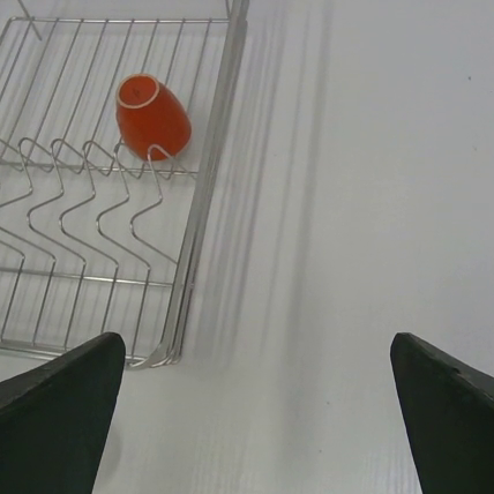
<question>How far past the fingertips, in the pointing direction, is the cup?</question>
<answer>Around 27.3 cm</answer>
<question>How far forward of the tool tip is the rack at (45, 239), along the tool axis?</question>
<answer>Around 22.9 cm</answer>
<question>does the gripper's pointing line pass within 5 cm of the cup
True or false?</question>
<answer>False</answer>
<question>Which side would I find the rack on relative to my fingers, left or right?</question>
<answer>Left</answer>
